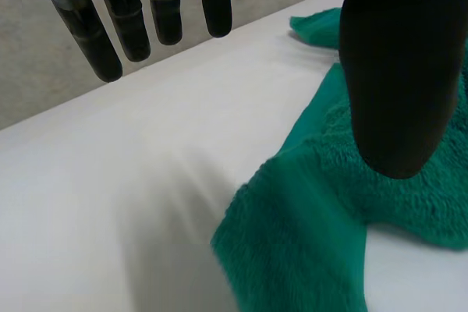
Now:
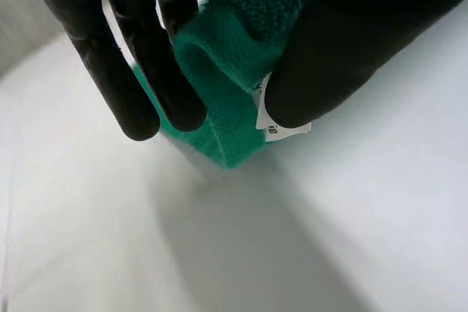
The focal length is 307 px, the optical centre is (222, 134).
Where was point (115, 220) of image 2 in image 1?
out of view
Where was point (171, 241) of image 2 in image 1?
out of view
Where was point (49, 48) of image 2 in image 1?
out of view
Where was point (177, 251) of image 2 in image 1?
out of view
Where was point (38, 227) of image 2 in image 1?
out of view
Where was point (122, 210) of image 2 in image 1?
out of view
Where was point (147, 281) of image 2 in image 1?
out of view
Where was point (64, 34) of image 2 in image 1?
[8, 127]
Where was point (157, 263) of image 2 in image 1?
out of view
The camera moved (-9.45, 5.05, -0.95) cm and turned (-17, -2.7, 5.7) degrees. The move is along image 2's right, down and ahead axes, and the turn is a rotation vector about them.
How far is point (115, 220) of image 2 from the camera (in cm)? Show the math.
Same point in image 1: out of view, so can't triangulate
Estimated depth ≈ 26.8 cm
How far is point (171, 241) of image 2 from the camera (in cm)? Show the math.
Same point in image 1: out of view, so can't triangulate
Estimated depth ≈ 24.0 cm
